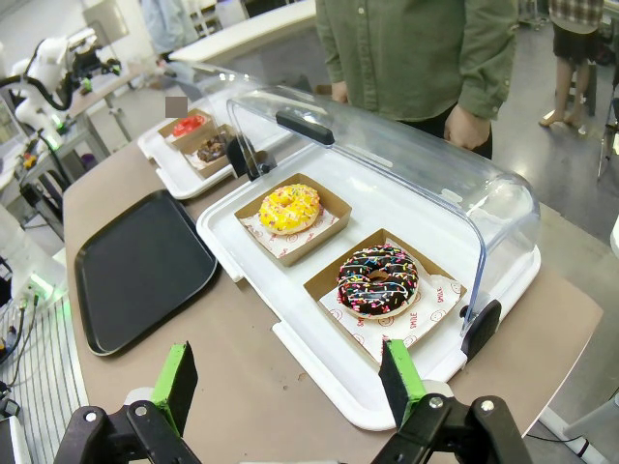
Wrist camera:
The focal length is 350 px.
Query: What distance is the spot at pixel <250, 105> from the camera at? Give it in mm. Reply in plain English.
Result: In this image, the depth of the spot at pixel <250, 105> is roughly 416 mm.
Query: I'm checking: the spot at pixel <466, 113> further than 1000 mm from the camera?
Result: no
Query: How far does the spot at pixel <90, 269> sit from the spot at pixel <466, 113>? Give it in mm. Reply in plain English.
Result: The vector from the spot at pixel <466, 113> to the spot at pixel <90, 269> has a length of 751 mm.
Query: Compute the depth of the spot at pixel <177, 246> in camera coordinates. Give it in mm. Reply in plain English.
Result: The distance between the camera and the spot at pixel <177, 246> comes out to 573 mm.
